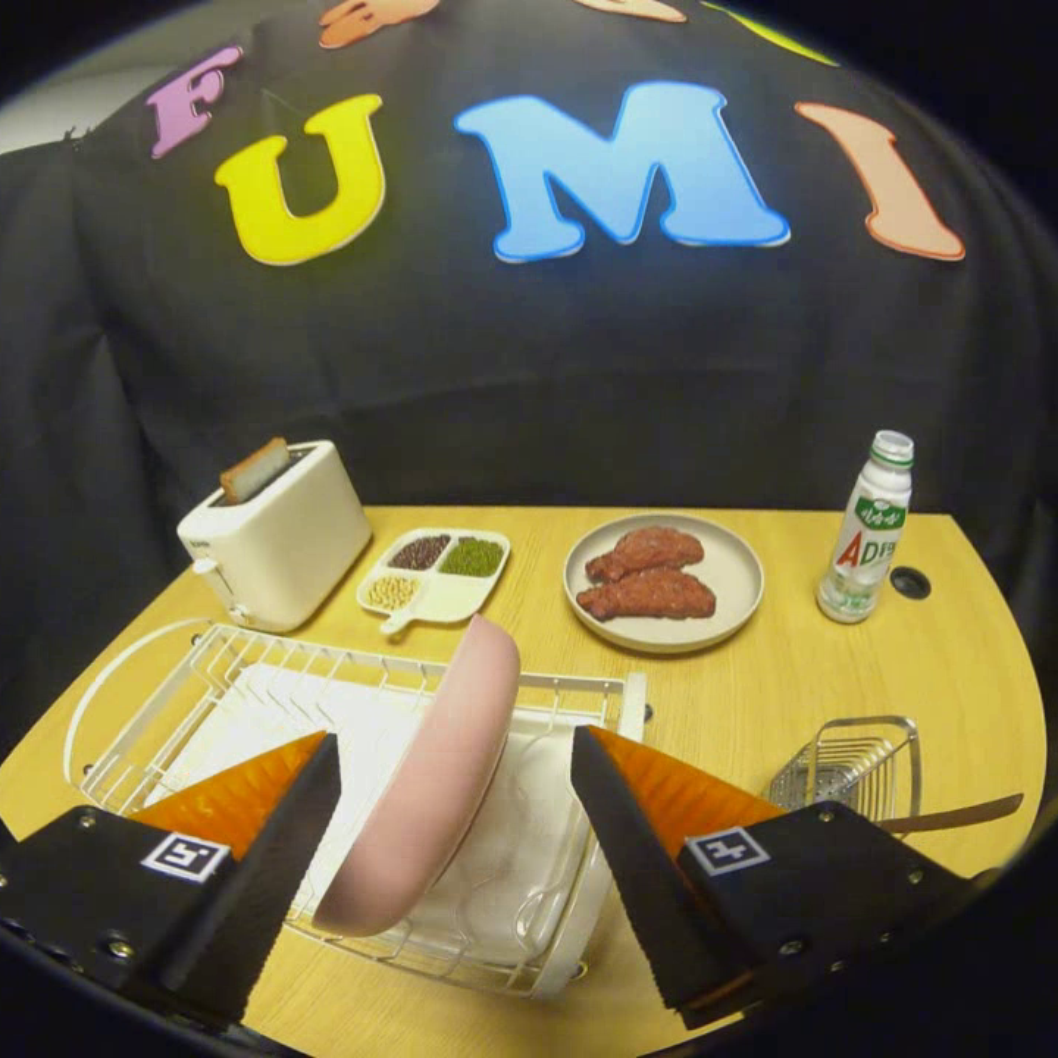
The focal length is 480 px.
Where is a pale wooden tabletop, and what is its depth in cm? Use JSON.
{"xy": [800, 691], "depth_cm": 30.0}
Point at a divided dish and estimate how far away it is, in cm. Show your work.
Pixel: (437, 576)
Edges: (355, 591), (506, 564)
Span in pixels = √((506 - 355)² + (591 - 564)²) = 153 px
Real span ≈ 18.0 cm
Distance from the camera = focal length · real span / span in pixels = 480 · 18.0 / 153 = 56.5 cm
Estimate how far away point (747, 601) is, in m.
0.39
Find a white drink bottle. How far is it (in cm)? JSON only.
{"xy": [869, 529], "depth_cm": 28.7}
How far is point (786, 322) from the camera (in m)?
0.41
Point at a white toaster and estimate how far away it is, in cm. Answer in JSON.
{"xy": [279, 544], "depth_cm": 49.8}
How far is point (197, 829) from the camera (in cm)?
7.6
